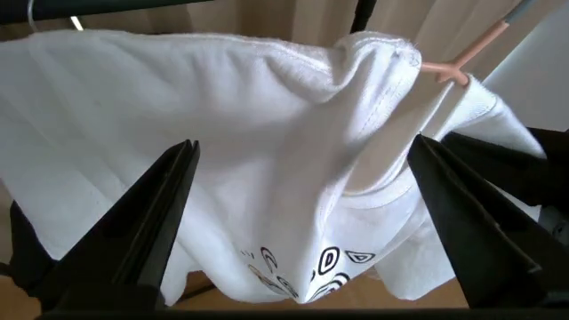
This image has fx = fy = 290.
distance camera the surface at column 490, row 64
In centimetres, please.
97.6 centimetres, roughly.
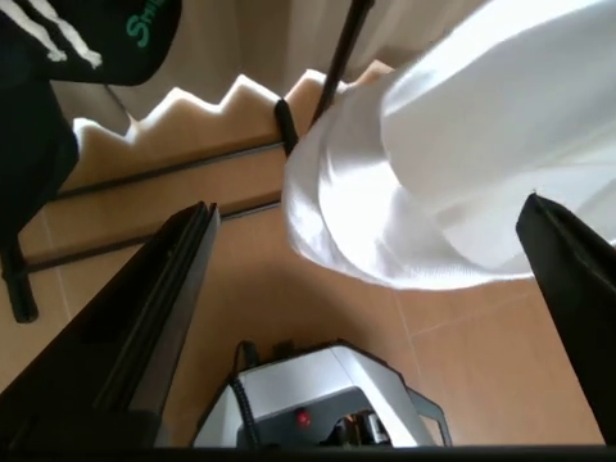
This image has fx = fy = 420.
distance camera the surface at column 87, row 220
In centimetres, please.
110.5 centimetres, roughly.
